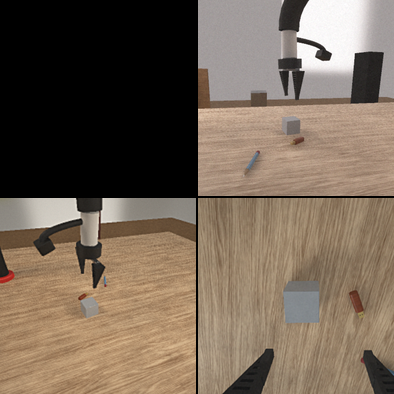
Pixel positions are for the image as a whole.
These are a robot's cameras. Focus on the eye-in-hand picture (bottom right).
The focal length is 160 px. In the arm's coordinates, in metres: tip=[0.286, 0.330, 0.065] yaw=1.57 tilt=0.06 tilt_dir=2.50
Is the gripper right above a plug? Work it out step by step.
Plug: pixel (356, 303)
Spot straight below the gripper: (317, 313)
Offset right in the image ≈ 0.059 m
Offset up in the image ≈ -0.001 m
Image right, in the arm's axes = (cos(yaw), sin(yaw)) = (cos(1.57), sin(1.57)) = (0.001, 1.000)
Image up, in the arm's axes = (-sin(yaw), cos(yaw)) = (-1.000, 0.001)
Move = offset right * image right + offset up * image up = 0.059 * (0.001, 1.000) + (-0.001) * (-1.000, 0.001) = (0.001, 0.059) m
Goal = tip + move = (0.286, 0.330) + (0.001, 0.059) = (0.287, 0.389) m
Length of the move = sqrt(0.001^2 + 0.059^2) = 0.059 m
Lined up (within 0.02 m)? 0.059 >= 0.02, so no
